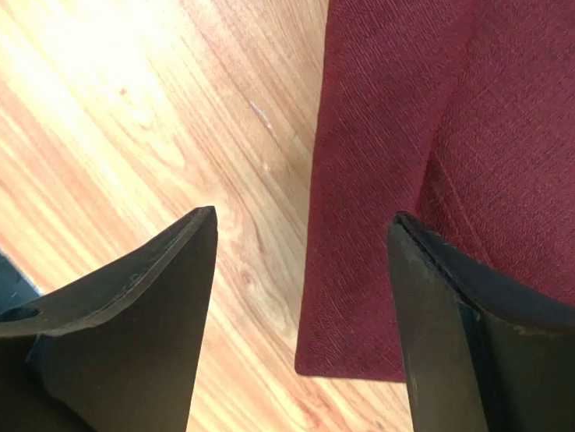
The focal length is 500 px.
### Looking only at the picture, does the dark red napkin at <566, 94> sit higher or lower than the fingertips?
higher

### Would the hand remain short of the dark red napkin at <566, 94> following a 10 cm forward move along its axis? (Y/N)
N

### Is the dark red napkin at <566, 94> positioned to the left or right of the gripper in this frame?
right

